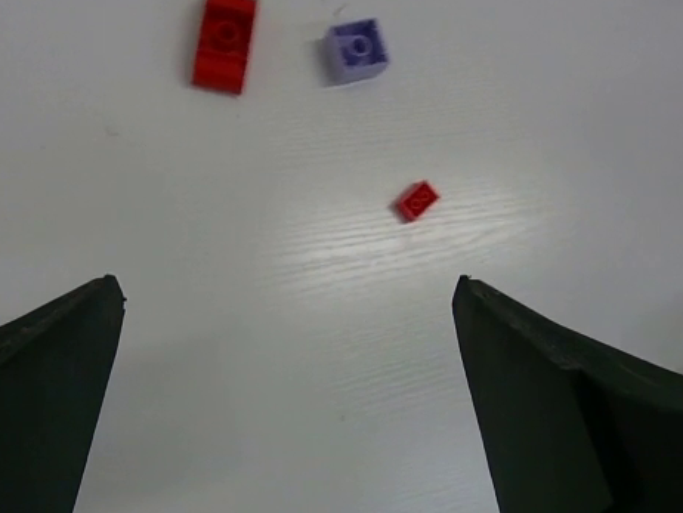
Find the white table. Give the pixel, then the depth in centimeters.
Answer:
(336, 253), 36.2 centimeters

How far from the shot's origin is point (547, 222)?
40.0 centimetres

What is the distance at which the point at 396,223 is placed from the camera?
1.224 feet

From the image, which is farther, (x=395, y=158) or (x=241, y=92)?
(x=395, y=158)

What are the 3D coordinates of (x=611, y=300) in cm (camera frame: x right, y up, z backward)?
(18.4, -3.0, -40.7)

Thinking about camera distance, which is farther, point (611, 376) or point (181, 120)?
point (181, 120)

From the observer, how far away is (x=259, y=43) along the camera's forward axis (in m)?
0.359

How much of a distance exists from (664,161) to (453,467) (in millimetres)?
265

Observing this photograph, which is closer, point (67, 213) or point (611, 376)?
point (611, 376)

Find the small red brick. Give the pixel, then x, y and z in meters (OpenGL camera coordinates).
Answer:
[416, 201], at (0.047, 0.035, -0.369)

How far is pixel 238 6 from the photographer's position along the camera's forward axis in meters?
0.336

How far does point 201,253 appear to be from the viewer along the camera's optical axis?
342 millimetres

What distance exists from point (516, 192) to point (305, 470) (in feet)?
0.737

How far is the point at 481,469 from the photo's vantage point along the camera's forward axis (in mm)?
375

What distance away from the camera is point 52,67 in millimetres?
327

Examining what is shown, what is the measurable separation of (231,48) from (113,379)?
205mm

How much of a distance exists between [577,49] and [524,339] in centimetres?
37.9

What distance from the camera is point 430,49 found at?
15.29 inches

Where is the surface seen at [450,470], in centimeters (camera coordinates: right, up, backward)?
(6.7, -13.2, -37.0)
